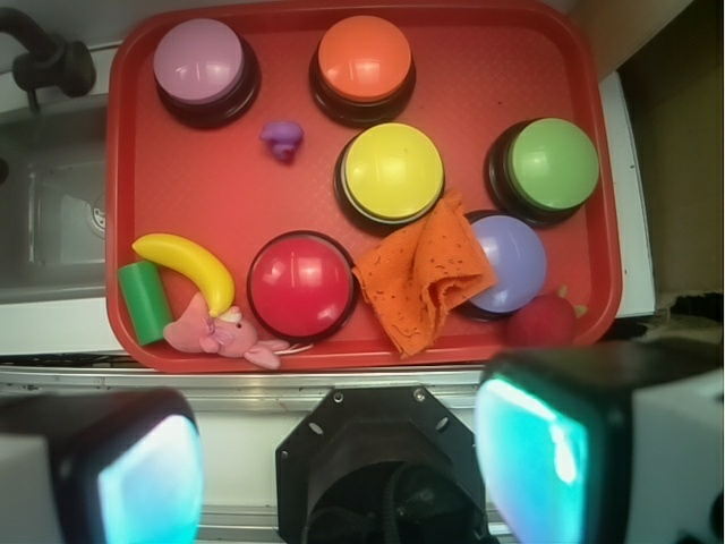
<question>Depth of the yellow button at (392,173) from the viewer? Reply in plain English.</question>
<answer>Along the camera's viewing axis, the yellow button at (392,173) is 26.9 cm out.</answer>
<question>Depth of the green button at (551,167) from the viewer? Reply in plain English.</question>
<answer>Along the camera's viewing axis, the green button at (551,167) is 27.5 cm out.</answer>
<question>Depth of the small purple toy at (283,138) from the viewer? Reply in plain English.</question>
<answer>Along the camera's viewing axis, the small purple toy at (283,138) is 28.0 cm out.</answer>
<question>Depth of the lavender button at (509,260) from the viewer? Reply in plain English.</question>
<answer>Along the camera's viewing axis, the lavender button at (509,260) is 26.8 cm out.</answer>
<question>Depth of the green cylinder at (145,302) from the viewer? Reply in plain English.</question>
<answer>Along the camera's viewing axis, the green cylinder at (145,302) is 27.4 cm out.</answer>
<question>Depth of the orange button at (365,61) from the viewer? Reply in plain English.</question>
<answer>Along the camera's viewing axis, the orange button at (365,61) is 27.1 cm out.</answer>
